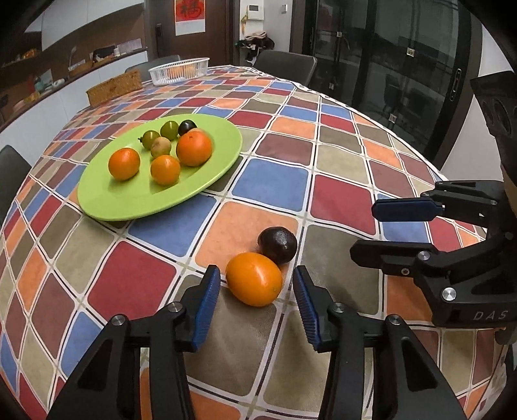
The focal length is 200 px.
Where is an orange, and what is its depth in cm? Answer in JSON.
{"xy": [254, 279], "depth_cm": 10.9}
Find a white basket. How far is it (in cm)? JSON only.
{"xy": [182, 70], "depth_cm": 53.5}
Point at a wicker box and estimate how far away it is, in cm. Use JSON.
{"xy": [124, 83], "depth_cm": 54.6}
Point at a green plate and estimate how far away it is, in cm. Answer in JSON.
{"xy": [106, 199], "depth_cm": 16.5}
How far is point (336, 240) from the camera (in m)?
0.157
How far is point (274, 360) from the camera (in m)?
0.100
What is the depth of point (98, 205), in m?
0.154
